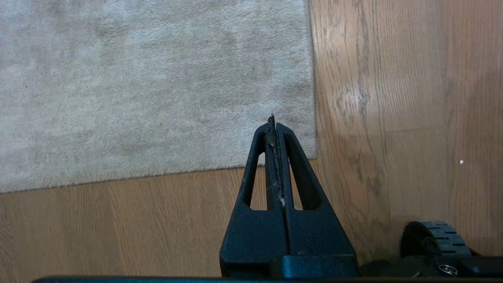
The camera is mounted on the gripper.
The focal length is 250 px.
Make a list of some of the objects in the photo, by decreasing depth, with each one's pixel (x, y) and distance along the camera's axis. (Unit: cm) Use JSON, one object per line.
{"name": "beige rug", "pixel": [90, 90], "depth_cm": 56.1}
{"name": "black rubber wheel", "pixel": [423, 238], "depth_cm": 49.0}

